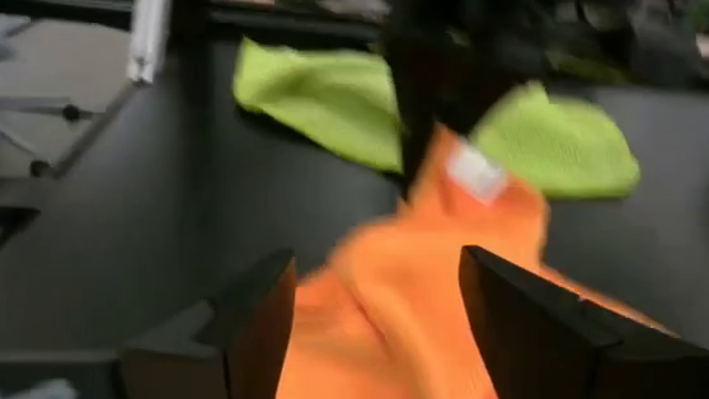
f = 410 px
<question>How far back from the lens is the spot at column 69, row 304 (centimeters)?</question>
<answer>The spot at column 69, row 304 sits about 17.9 cm away.</answer>
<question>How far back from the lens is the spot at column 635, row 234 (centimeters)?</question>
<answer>About 27.0 cm.</answer>
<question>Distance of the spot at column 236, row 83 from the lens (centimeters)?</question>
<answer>I'd say 32.5 cm.</answer>
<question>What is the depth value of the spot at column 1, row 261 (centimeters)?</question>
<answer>That's 18.9 cm.</answer>
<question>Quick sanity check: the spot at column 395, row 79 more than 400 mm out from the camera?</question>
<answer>no</answer>
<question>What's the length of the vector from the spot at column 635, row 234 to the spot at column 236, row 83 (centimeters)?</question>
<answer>~30.2 cm</answer>
